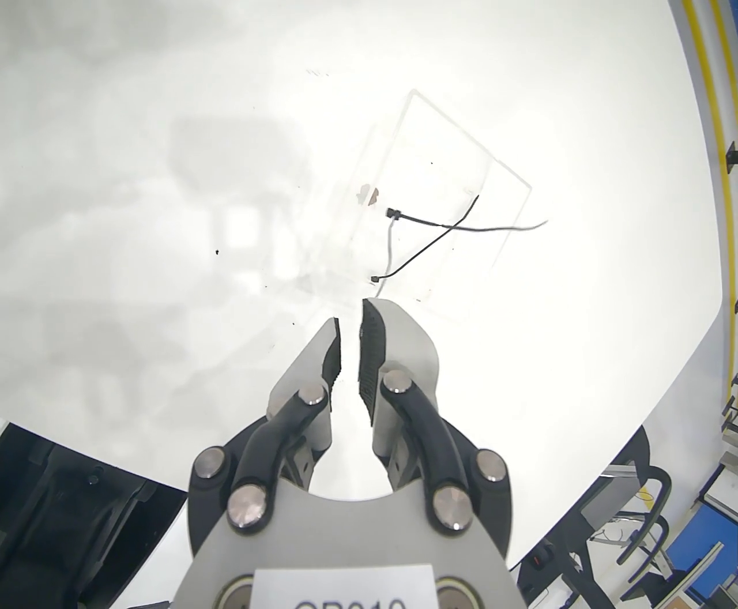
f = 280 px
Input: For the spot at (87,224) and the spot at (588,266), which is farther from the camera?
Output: the spot at (588,266)
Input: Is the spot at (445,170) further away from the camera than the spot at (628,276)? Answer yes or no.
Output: no
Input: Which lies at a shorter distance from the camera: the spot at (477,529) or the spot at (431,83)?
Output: the spot at (477,529)
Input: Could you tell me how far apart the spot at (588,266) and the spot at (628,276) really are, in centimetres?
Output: 8.9 cm
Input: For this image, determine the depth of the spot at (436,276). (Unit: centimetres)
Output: 21.5 cm
